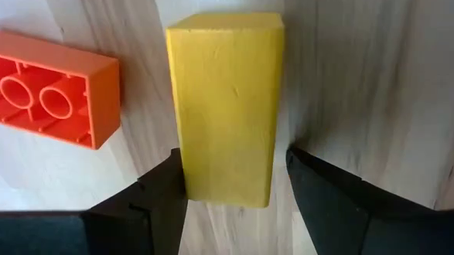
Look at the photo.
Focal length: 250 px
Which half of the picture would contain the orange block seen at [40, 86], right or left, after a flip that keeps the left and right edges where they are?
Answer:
left
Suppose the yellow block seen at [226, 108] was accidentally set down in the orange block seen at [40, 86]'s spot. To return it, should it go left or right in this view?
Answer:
right
